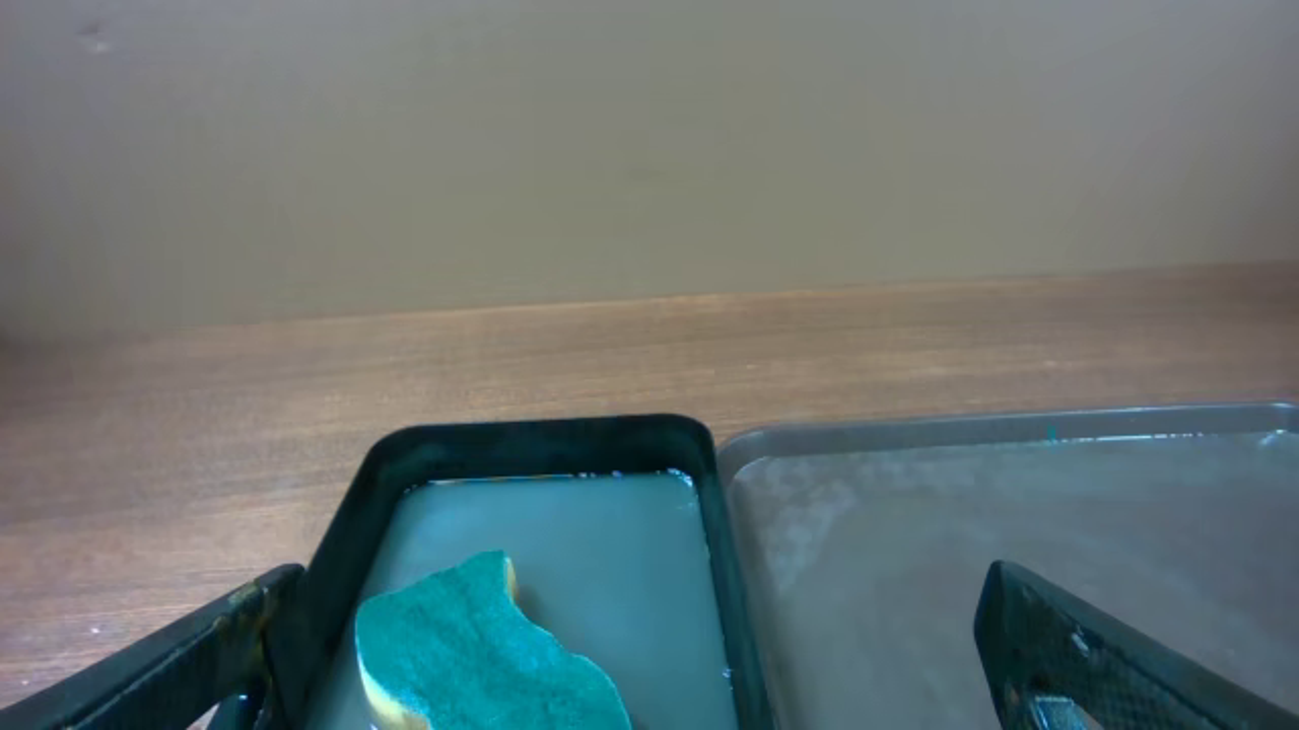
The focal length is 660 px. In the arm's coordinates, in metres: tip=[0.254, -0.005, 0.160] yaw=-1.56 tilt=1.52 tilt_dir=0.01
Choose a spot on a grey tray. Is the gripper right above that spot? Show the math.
Grey tray: pixel (1139, 497)
Where the gripper would land: below the picture
Error right in the picture ≈ 0.265 m
Error up in the picture ≈ 0.210 m
Picture right, in the arm's axes = (cos(yaw), sin(yaw)) = (cos(-1.56), sin(-1.56)) = (0.011, -1.000)
Picture up, in the arm's axes = (-sin(yaw), cos(yaw)) = (1.000, 0.011)
Move = error right * picture right + error up * picture up = 0.265 * (0.011, -1.000) + 0.210 * (1.000, 0.011) = (0.213, -0.263) m
Target = tip + move = (0.254, -0.005) + (0.213, -0.263) = (0.467, -0.268) m
Length of the move = sqrt(0.213^2 + (-0.263)^2) = 0.338 m
Lined up (within 0.02 m)? 0.338 >= 0.02, so no
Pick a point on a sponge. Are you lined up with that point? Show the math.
Sponge: pixel (467, 670)
Where the gripper would land: below the picture
Error right in the picture ≈ -0.070 m
Error up in the picture ≈ 0.091 m
Picture right, in the arm's axes = (cos(yaw), sin(yaw)) = (cos(-1.56), sin(-1.56)) = (0.011, -1.000)
Picture up, in the arm's axes = (-sin(yaw), cos(yaw)) = (1.000, 0.011)
Move = error right * picture right + error up * picture up = -0.070 * (0.011, -1.000) + 0.091 * (1.000, 0.011) = (0.090, 0.071) m
Target = tip + move = (0.254, -0.005) + (0.090, 0.071) = (0.344, 0.066) m
Length of the move = sqrt(0.090^2 + 0.071^2) = 0.115 m
Lined up (within 0.02 m)? 0.115 >= 0.02, so no
